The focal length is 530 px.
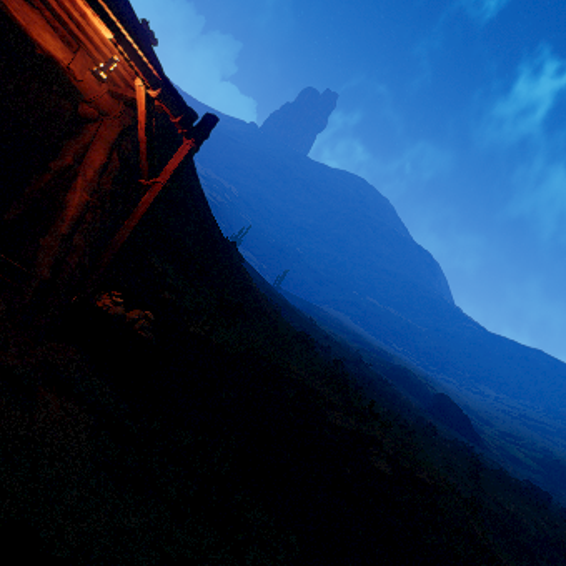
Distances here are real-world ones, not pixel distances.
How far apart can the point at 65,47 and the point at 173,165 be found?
9.52 ft

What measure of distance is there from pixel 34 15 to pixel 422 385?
58188 mm

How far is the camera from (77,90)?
10.9 m

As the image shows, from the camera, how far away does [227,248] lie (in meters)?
16.2

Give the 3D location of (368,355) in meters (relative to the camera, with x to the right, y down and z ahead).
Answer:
(10.45, 8.29, 63.72)

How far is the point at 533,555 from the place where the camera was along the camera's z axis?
17252 millimetres

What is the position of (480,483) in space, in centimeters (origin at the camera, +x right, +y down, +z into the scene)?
(709, 703, 1913)

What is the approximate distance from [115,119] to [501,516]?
16891 millimetres

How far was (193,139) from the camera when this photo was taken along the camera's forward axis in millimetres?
9616

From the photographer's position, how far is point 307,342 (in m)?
16.9

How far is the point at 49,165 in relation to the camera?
10715 mm

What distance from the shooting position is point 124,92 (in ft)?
33.9

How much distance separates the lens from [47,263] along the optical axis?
9.55m

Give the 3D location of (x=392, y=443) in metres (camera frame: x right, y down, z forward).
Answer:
(2.08, 2.94, 10.13)

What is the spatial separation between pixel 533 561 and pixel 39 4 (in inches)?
775

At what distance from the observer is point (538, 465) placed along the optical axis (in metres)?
59.1

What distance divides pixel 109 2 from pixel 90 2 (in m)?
0.44

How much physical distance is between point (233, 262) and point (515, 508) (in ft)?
43.9
